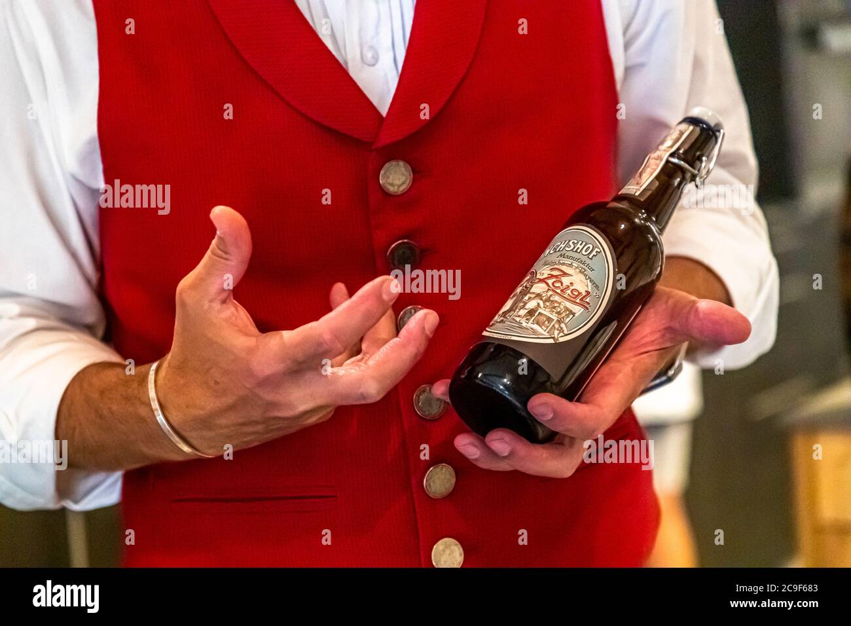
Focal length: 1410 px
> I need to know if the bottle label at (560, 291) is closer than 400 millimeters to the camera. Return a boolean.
False
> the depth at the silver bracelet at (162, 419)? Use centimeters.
87.1
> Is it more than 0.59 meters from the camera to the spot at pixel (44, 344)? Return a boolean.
True
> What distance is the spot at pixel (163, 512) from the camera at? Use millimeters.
948
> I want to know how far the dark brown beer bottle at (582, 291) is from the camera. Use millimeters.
828
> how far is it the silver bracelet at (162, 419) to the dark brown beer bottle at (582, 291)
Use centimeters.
27.0
